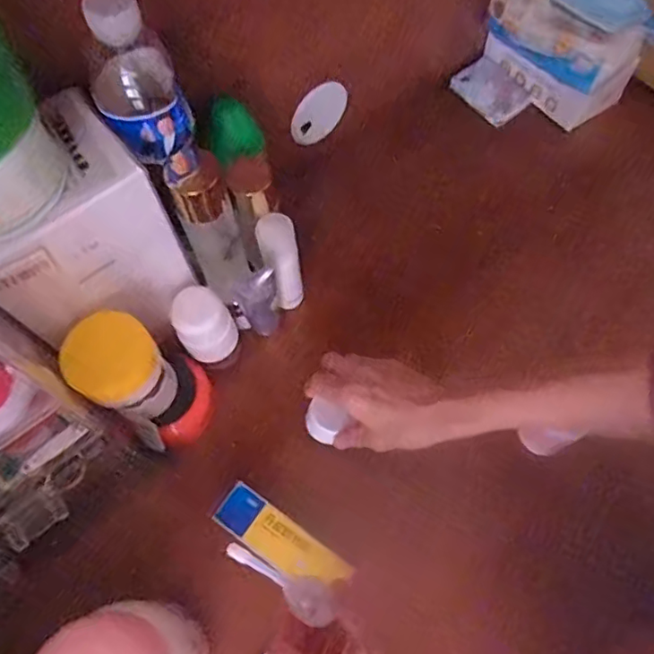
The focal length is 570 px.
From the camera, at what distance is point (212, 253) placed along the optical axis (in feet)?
1.61

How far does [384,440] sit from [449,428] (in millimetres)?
58

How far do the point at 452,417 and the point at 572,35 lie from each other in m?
0.44

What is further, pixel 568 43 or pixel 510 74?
pixel 510 74

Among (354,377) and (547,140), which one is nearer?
(354,377)

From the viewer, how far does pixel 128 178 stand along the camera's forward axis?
388mm

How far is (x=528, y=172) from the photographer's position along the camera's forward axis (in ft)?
2.35

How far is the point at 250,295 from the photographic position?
1.734ft

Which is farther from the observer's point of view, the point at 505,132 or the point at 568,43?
the point at 505,132

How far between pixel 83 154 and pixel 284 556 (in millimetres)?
361

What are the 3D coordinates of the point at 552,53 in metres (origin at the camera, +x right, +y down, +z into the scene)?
(0.245, -0.297, 0.621)

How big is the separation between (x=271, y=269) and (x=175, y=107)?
170 millimetres

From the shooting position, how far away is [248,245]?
1.680 feet

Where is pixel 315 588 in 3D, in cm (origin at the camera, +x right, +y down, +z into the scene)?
(-0.8, 19.0, 41.6)

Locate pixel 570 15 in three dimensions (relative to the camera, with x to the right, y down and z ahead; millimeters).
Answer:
(260, -333, 612)

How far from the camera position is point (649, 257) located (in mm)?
683

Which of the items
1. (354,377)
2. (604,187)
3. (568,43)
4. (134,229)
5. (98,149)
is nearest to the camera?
(98,149)

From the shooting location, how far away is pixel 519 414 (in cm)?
40.8

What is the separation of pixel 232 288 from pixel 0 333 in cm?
19.2

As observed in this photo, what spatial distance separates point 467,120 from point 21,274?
0.56m

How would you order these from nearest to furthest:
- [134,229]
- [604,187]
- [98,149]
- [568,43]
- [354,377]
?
[98,149], [134,229], [354,377], [568,43], [604,187]

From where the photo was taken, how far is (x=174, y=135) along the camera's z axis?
1.377 ft

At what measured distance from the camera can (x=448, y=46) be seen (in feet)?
2.36
